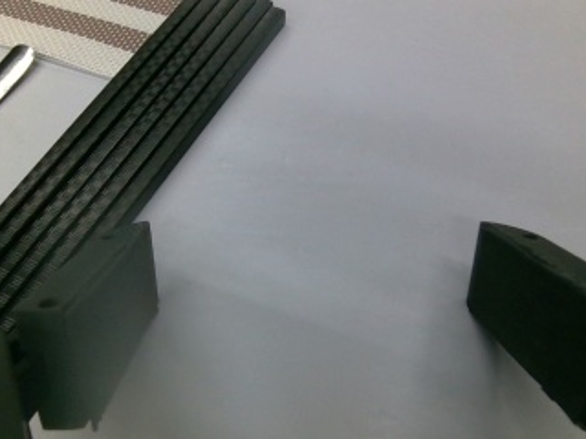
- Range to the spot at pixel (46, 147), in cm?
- 12.1 cm, roughly.
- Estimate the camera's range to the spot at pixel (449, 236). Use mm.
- 113 mm.
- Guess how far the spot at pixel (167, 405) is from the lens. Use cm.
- The depth is 9.0 cm.
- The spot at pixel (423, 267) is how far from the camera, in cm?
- Its depth is about 10.9 cm.
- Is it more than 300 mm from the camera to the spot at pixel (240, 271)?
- no
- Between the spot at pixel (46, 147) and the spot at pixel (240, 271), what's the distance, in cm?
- It comes to 7.5 cm.
